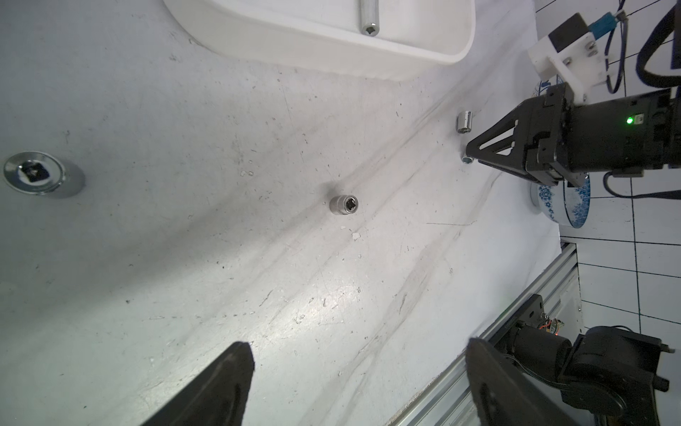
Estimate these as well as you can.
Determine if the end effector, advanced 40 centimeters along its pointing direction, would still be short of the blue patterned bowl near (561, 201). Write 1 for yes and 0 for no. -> 0
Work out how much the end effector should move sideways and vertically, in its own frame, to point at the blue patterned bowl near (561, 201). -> You'd move 31.5 centimeters to the right and 5.8 centimeters down.
